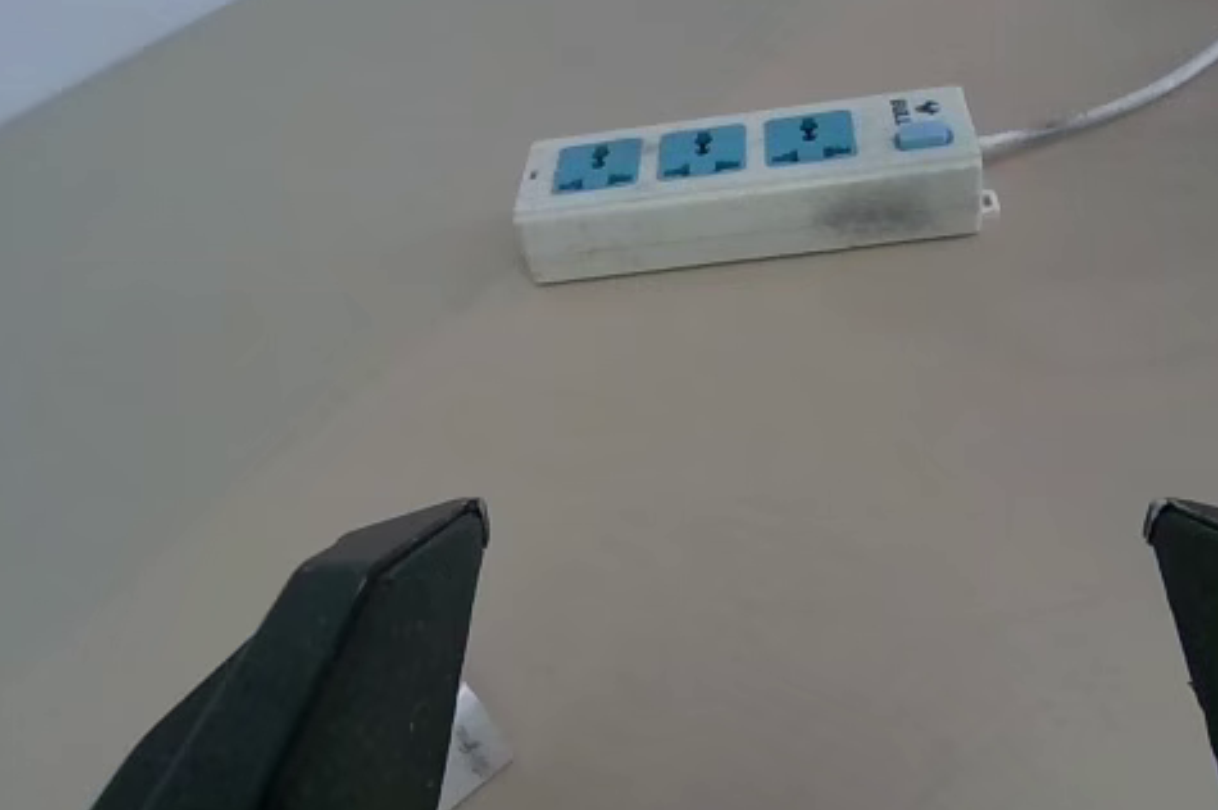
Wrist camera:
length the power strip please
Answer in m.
0.171 m
